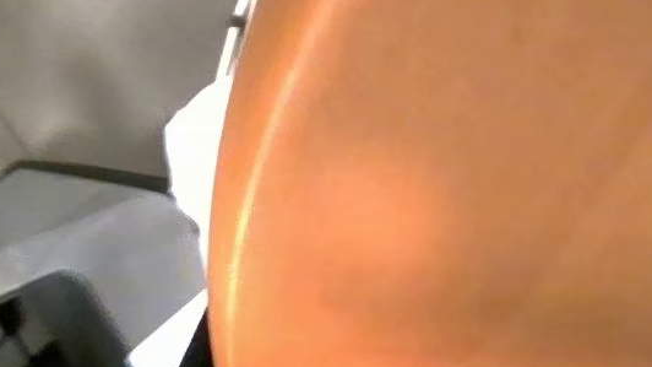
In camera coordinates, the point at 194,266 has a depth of 508 mm.
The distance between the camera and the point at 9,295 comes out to 561 mm.
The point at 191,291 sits 509 mm from the camera.
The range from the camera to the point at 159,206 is 517 mm.
